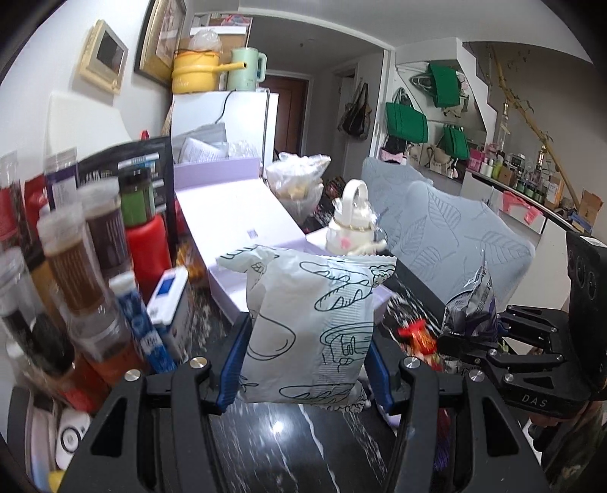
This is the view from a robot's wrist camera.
Could you estimate how far the dark marble table @ (296,448) is from the camera? A rough figure will do.
196 mm

Checking: how far is the surface at (320,93) from my camera right now? A rough figure will do.
2984 mm

What distance is the grey leaf-patterned sofa @ (455,235) from the camera at? A rough figure will do.
538 mm

I need to know which of the red canister @ (146,243) and the white teapot @ (355,224) is farther from the camera.
The white teapot

